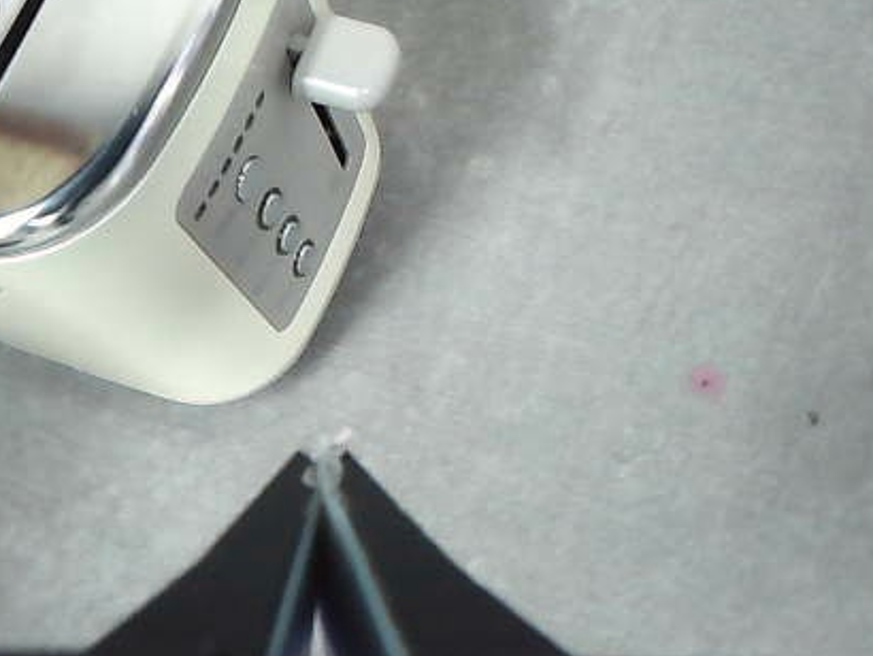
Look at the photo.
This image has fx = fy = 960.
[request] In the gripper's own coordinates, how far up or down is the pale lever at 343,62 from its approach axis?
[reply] 3.1cm up
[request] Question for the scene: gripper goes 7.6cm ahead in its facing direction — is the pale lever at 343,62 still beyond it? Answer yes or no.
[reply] Yes
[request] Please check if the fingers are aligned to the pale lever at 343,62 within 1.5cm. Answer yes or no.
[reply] No
